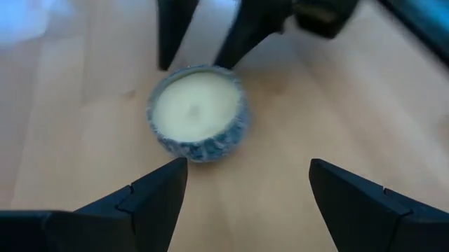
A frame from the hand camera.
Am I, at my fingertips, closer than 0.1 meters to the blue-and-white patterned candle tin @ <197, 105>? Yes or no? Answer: yes
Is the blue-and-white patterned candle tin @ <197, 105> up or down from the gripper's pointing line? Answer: up
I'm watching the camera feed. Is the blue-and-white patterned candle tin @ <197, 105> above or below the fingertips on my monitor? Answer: above
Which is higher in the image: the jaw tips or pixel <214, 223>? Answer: the jaw tips
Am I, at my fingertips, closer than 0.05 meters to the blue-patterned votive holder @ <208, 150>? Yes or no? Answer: yes
